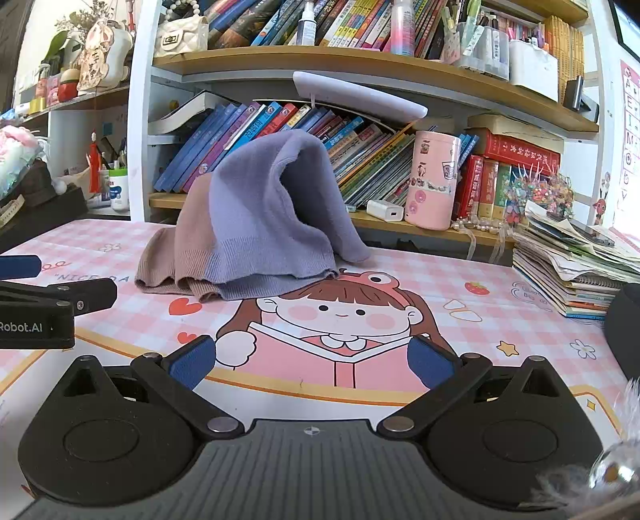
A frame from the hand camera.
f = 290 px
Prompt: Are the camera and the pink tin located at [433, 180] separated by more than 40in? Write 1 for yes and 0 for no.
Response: 0

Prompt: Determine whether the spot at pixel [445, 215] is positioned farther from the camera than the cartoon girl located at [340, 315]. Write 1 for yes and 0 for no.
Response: 1

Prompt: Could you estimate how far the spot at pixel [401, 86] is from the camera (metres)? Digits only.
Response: 0.488

